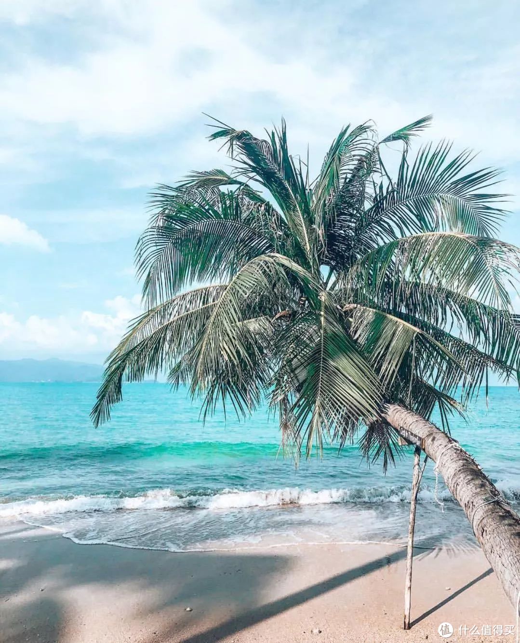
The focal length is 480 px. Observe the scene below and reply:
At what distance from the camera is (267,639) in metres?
5.86

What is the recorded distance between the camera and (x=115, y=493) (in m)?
14.6

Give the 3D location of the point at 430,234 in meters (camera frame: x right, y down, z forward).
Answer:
(1.82, -0.93, 5.14)

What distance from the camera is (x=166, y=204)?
659cm

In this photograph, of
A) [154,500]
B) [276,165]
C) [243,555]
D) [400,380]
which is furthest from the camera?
[154,500]

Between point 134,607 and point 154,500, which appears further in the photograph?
point 154,500

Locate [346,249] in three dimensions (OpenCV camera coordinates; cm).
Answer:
(120, -100, 666)

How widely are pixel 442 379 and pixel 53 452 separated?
22523mm

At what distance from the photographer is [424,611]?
655 cm

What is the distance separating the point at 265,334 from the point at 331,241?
187 cm

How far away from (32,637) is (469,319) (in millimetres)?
6611

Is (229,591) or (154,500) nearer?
(229,591)

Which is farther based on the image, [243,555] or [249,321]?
[243,555]

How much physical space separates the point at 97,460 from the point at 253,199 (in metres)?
18.1

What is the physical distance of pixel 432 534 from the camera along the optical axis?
9.97 metres

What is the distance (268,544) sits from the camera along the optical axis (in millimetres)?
9312

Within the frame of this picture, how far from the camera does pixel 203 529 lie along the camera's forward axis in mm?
10578

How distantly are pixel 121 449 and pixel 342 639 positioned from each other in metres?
20.4

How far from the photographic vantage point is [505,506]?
2947mm

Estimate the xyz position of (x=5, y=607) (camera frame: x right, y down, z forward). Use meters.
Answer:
(-3.57, 4.01, 6.75)

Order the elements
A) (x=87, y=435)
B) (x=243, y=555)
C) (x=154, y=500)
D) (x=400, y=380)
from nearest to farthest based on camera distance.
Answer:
1. (x=400, y=380)
2. (x=243, y=555)
3. (x=154, y=500)
4. (x=87, y=435)

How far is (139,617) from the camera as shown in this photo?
6434 millimetres

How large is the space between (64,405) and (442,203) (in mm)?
53458
